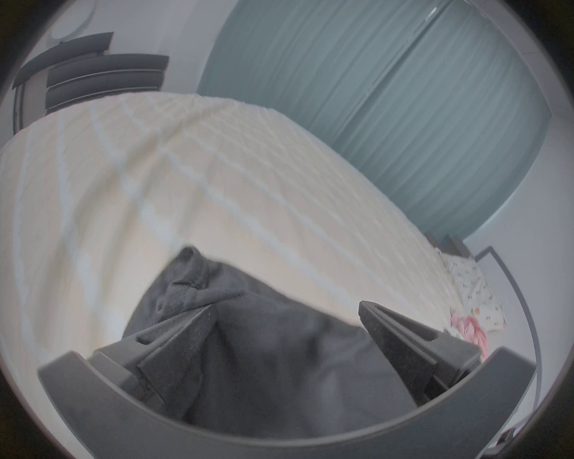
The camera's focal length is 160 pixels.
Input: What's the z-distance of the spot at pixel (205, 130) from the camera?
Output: It's about 262 mm away.
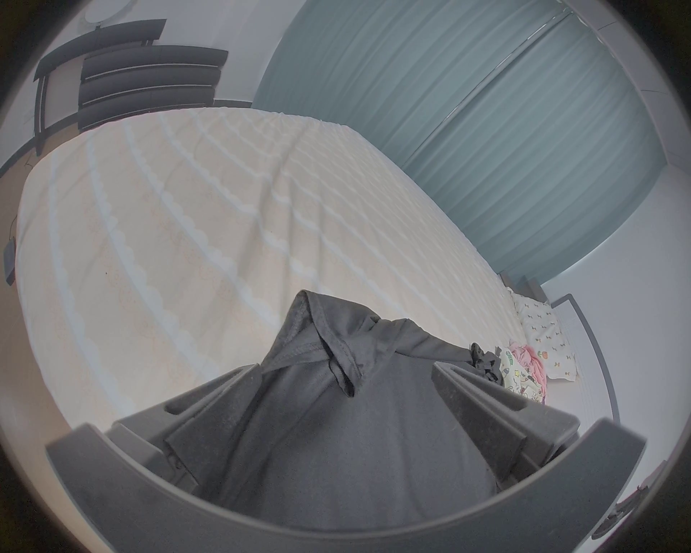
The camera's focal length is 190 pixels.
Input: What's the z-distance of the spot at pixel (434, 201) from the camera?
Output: It's about 1353 mm away.
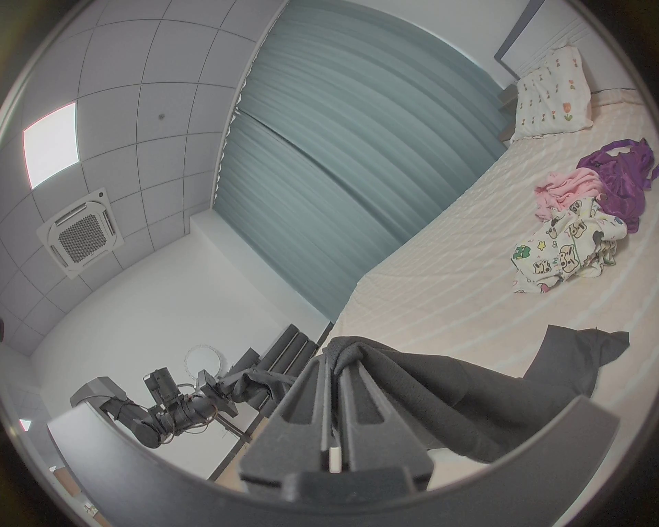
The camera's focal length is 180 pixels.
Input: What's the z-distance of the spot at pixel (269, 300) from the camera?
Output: It's about 2475 mm away.
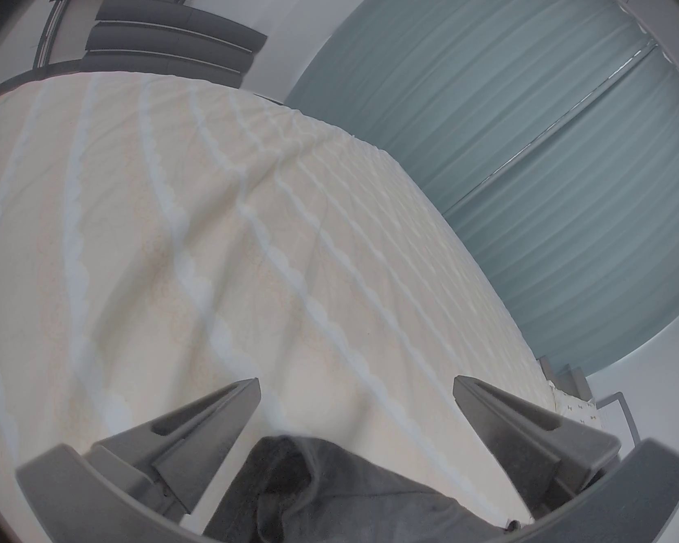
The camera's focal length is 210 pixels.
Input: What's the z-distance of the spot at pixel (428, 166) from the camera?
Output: It's about 1200 mm away.
